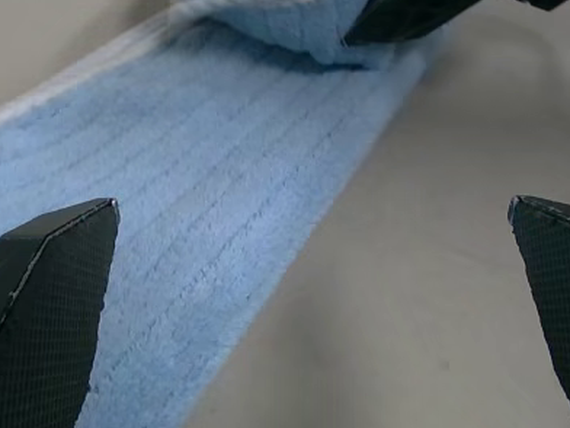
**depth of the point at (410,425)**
0.150 metres

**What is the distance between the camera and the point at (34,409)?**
0.070 metres

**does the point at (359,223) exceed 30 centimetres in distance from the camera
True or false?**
False

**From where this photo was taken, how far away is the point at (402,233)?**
0.194 metres

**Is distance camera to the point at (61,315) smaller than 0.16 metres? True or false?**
True

